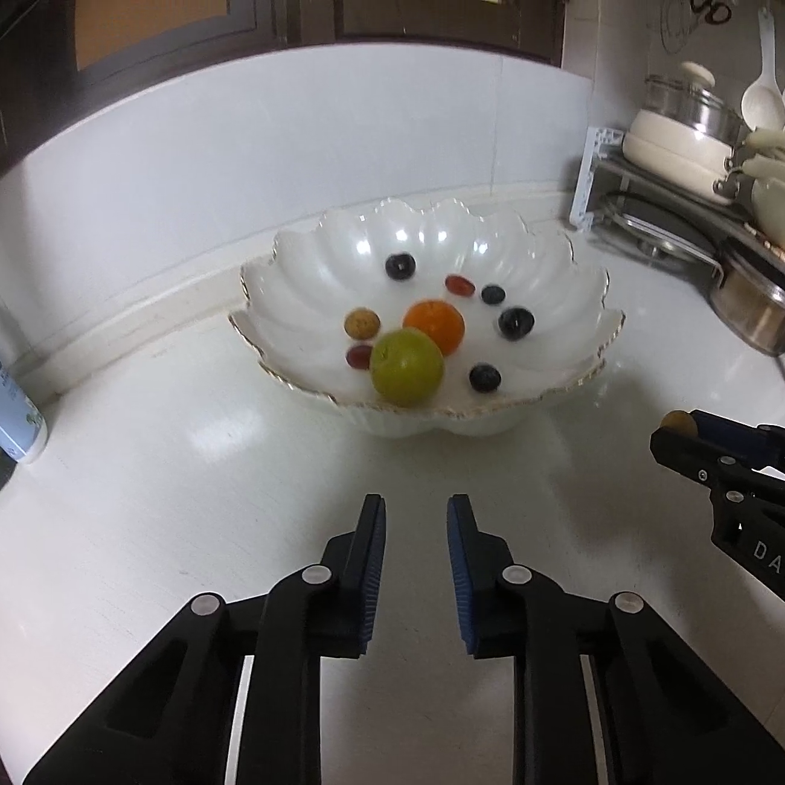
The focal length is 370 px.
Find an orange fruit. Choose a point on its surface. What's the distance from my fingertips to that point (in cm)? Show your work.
Where the fingertips would meet: pixel (415, 506), depth: about 13.1 cm
Orange fruit: pixel (435, 317), depth: about 25.7 cm
Forward = object depth - fingertip depth = 25.7 - 13.1 = 12.6 cm
Right of the fingertips: about 1.4 cm
Down from the fingertips: about -10.0 cm
Straight-line distance = sqrt(forward^2 + right^2 + down^2) = sqrt(12.6^2 + 1.4^2 + (-10.0)^2) = 16.1 cm
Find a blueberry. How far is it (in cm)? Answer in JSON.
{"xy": [515, 322], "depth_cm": 27.7}
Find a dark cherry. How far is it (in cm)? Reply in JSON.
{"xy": [401, 265], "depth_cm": 33.6}
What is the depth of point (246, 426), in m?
0.25
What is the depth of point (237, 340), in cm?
30.7
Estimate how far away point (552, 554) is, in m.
0.19
